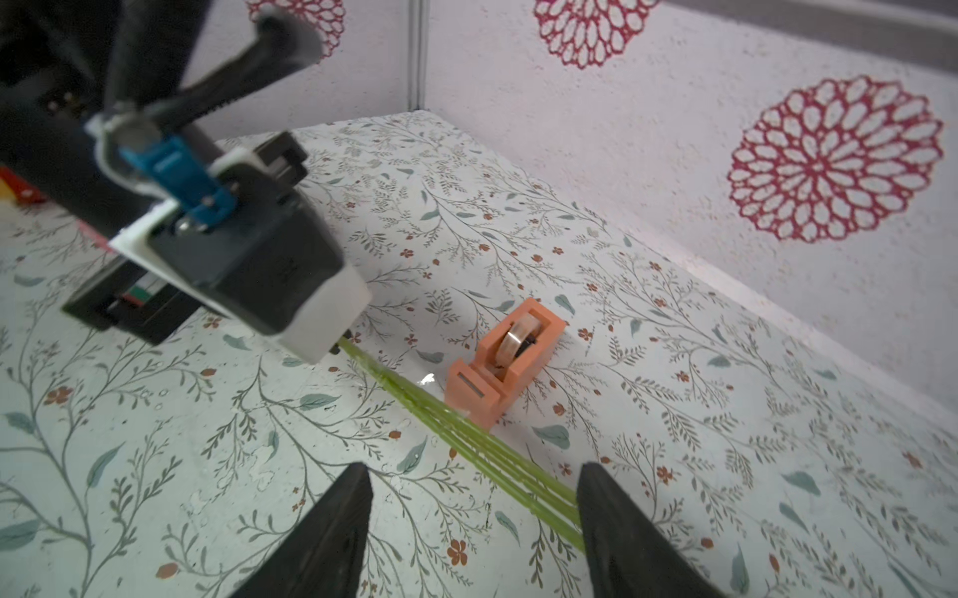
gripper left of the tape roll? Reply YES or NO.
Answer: YES
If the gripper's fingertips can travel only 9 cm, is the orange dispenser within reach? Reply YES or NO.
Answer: NO
